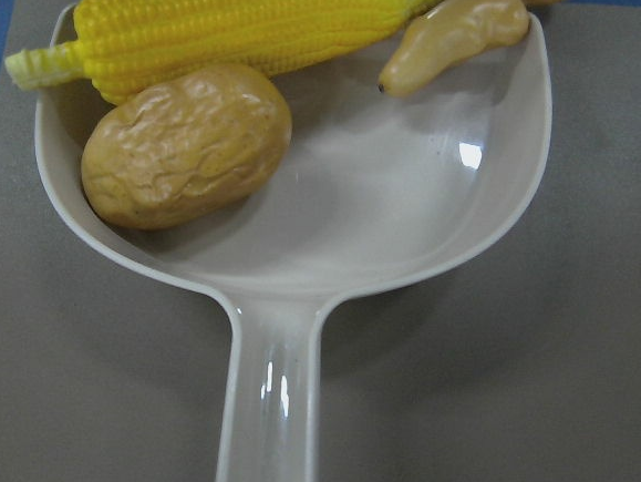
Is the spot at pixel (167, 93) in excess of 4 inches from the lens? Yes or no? Yes.
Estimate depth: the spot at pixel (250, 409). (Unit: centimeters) Around 17.2 centimeters.
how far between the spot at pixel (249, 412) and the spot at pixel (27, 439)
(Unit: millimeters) Around 124 millimeters.
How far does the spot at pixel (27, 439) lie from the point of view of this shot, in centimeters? Around 22.7 centimeters.
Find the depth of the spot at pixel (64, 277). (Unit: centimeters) Around 24.5 centimeters.
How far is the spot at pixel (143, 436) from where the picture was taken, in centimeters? Around 22.7 centimeters.
